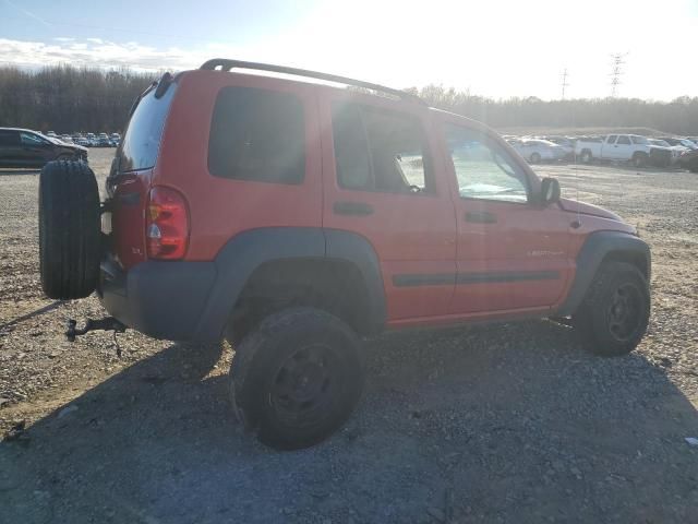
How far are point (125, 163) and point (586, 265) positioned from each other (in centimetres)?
350

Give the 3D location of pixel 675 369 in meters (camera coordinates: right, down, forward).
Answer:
(2.65, 0.87, 4.44)

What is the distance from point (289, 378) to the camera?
3.10m

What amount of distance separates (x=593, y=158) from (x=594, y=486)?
3751 cm

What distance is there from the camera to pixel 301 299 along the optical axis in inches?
136

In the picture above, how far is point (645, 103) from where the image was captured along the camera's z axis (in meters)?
77.5

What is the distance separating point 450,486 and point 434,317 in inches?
47.5

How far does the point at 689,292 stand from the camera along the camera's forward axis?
6609 mm

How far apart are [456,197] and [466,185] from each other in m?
0.17

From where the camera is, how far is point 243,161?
2.97 metres

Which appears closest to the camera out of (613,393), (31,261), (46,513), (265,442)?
(46,513)

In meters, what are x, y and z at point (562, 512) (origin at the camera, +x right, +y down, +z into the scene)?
(1.04, 1.23, 2.68)

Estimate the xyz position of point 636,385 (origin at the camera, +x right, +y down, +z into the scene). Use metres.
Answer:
(2.17, 0.93, 4.13)

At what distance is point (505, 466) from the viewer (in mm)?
3049

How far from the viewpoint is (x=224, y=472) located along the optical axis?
115 inches

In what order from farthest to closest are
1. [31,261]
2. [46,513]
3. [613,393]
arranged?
[31,261] → [613,393] → [46,513]

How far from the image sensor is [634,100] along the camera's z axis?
7881cm

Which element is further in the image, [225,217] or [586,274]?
[586,274]

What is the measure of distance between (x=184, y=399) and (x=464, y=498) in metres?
1.96

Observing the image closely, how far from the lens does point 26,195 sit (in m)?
13.8

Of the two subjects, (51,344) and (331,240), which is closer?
(331,240)

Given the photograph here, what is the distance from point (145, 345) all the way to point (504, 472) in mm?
3026

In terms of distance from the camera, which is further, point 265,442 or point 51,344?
point 51,344
